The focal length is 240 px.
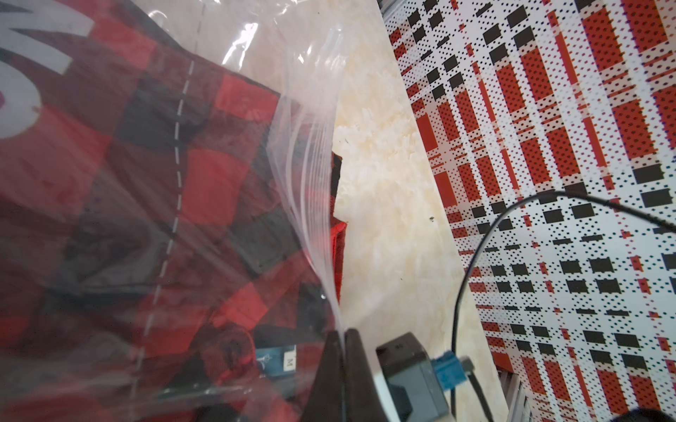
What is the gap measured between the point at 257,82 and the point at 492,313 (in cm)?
55.5

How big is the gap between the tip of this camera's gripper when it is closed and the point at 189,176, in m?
0.13

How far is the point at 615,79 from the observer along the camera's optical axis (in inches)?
11.96

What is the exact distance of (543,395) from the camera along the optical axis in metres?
0.45

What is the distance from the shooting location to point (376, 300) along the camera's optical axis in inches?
10.03

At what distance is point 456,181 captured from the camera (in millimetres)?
466

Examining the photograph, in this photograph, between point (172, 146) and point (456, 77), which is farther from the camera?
point (456, 77)

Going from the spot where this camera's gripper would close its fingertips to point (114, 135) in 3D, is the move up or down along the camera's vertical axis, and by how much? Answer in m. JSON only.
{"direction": "up", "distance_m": 0.088}

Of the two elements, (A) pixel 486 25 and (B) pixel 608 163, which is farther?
(A) pixel 486 25

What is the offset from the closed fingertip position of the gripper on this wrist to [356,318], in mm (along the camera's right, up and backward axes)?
(16, -50, -136)

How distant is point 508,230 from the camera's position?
42.5cm

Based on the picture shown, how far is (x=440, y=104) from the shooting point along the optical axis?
45.3 cm

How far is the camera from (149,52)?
149 millimetres

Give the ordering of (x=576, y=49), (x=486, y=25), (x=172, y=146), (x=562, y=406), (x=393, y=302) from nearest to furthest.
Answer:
(x=172, y=146)
(x=393, y=302)
(x=576, y=49)
(x=486, y=25)
(x=562, y=406)

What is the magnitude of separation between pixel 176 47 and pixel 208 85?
2.7cm

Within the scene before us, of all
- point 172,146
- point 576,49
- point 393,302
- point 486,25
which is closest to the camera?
point 172,146

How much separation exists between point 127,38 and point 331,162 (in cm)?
15.8

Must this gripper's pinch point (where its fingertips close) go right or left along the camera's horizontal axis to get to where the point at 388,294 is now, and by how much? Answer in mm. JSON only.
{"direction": "right", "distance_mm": 55}

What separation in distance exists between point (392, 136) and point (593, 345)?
0.45 metres

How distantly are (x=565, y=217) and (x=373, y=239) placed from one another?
1.076 feet

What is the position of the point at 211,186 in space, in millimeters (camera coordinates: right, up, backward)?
(-87, 14, -158)

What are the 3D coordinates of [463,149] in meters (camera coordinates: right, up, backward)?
(0.231, 0.104, -0.445)

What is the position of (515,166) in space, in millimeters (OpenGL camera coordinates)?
(293, 66, -397)

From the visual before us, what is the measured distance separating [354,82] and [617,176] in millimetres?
378

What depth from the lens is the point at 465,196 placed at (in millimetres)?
460

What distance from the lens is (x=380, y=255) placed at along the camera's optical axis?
10.83 inches

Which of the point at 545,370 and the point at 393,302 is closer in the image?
the point at 393,302
